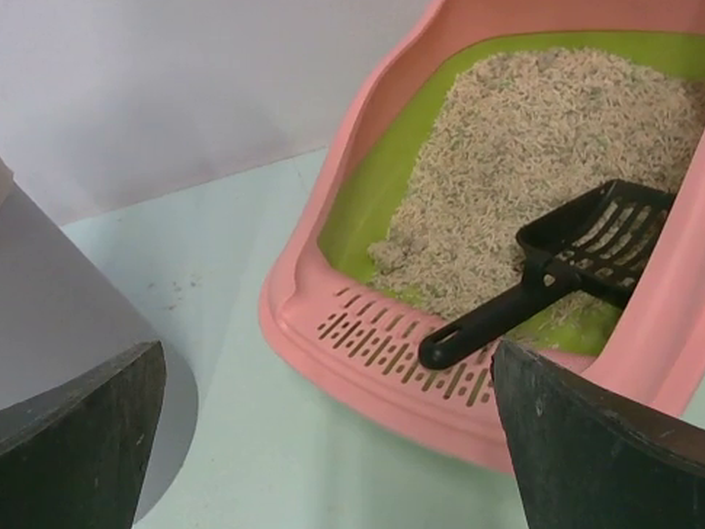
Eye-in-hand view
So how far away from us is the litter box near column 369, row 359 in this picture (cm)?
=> 33.9 cm
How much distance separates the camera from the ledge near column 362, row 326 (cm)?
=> 36.0 cm
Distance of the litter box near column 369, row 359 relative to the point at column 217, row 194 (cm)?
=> 40.1 cm
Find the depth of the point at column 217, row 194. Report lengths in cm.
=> 67.3 cm
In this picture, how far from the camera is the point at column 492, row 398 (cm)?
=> 29.7 cm
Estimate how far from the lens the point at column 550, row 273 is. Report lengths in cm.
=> 35.6 cm
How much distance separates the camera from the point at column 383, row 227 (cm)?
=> 50.0 cm
